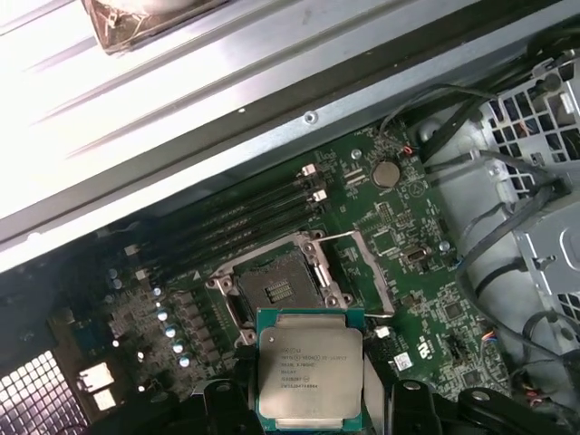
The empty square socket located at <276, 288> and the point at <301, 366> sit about 144 millimetres from each other.
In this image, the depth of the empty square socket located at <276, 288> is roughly 286 millimetres.
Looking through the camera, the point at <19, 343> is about 222 millimetres away.
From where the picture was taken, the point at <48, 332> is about 259 millimetres away.
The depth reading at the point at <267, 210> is 283 millimetres.
